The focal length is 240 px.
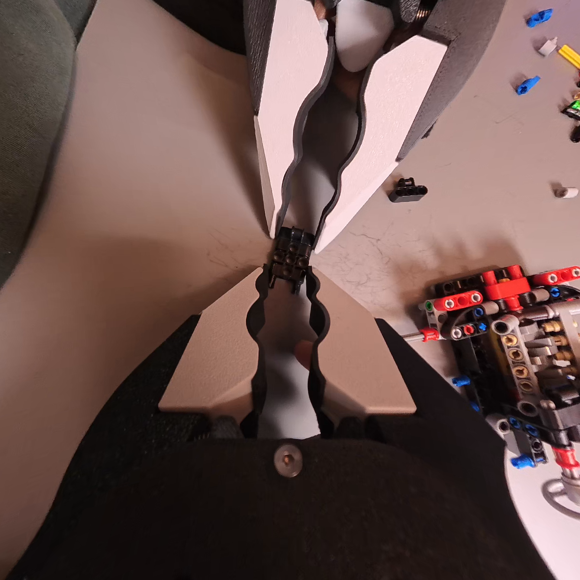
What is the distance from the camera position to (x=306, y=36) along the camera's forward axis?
0.322 feet

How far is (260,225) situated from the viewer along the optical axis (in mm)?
161

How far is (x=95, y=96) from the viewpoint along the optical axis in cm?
16.8

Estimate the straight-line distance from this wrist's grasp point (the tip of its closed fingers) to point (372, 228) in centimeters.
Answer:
6.4

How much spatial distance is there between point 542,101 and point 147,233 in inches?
12.23

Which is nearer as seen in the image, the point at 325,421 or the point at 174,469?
the point at 174,469

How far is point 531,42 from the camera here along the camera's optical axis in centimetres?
19.9

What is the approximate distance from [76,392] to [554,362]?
0.874 feet

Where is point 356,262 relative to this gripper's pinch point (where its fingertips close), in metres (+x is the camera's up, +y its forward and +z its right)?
(0.004, 0.008, 0.044)

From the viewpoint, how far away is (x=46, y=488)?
13.0cm

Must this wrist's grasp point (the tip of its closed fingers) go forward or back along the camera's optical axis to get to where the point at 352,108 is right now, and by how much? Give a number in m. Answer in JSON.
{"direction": "forward", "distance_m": 0.027}

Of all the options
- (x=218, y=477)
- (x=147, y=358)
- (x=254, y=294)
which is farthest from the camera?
(x=254, y=294)

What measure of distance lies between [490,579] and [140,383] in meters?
0.081

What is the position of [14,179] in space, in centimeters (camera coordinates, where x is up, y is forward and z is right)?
(6.2, 13.7, -15.5)

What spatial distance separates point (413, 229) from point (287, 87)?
11.5 cm

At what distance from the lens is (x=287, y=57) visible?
0.335 feet

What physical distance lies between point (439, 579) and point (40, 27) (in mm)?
292

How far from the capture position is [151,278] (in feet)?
0.496

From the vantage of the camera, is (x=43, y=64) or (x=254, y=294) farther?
(x=43, y=64)

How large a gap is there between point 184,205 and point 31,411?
0.479 ft

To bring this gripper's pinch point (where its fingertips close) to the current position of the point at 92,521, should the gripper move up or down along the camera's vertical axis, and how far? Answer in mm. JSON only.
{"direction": "down", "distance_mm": 54}

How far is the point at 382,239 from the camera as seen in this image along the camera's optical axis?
0.540ft

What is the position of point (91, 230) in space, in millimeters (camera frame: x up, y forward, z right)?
(37, 154, -126)

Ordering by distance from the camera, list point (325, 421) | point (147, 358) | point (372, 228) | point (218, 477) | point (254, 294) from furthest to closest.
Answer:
point (372, 228), point (325, 421), point (254, 294), point (147, 358), point (218, 477)

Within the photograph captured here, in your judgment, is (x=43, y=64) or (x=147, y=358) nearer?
(x=147, y=358)

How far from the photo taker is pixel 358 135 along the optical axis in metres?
0.118

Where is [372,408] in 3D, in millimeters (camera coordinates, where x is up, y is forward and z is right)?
(-31, 63, 21)
